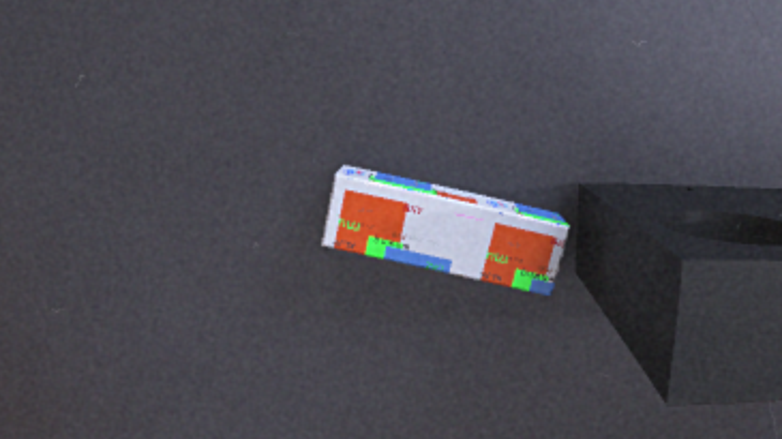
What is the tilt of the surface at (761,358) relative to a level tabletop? 0°
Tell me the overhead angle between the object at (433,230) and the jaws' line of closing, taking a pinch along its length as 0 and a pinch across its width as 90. 11°
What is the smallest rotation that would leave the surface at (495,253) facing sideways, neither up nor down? 90°
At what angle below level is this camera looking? 78°
